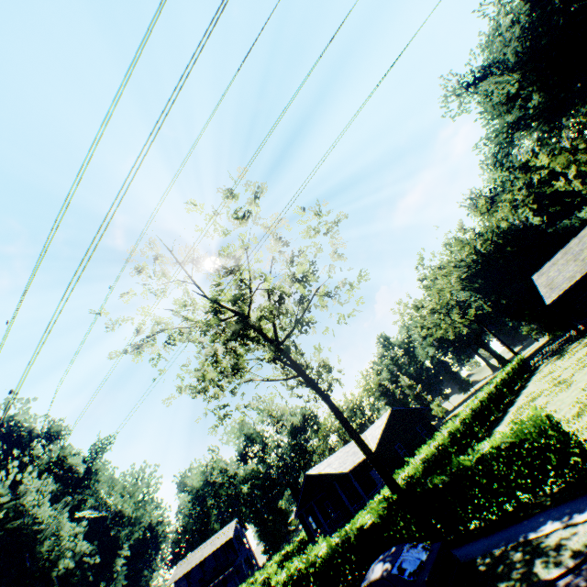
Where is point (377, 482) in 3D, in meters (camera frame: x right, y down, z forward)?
(8.67, 19.56, 30.31)

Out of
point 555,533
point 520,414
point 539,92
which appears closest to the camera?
point 555,533

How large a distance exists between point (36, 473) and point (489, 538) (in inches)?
1134

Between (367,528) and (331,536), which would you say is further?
(331,536)

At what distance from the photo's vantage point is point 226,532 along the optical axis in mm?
50438

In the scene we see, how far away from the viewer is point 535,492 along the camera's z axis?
948cm

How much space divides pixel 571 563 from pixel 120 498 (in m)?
34.4

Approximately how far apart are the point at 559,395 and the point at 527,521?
49.2 feet

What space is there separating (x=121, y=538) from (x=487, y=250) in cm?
5734

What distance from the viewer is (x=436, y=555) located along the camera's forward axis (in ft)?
27.6

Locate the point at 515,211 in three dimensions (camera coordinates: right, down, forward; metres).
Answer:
(39.74, -14.73, 52.66)

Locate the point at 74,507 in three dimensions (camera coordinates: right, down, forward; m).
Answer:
(-20.15, 19.72, 27.03)

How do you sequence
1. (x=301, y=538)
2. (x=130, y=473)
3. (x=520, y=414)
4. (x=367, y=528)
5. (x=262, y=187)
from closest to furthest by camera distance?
(x=367, y=528) < (x=262, y=187) < (x=520, y=414) < (x=130, y=473) < (x=301, y=538)

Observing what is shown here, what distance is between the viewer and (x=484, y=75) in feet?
114

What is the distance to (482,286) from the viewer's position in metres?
42.3

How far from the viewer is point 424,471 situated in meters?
20.8

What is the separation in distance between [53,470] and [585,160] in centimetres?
6788

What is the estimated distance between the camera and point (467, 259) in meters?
40.8

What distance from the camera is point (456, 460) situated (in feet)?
37.5

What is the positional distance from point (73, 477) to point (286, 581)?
23.5 m

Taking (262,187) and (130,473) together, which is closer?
(262,187)

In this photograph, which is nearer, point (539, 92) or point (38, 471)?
point (38, 471)

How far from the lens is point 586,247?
1895cm
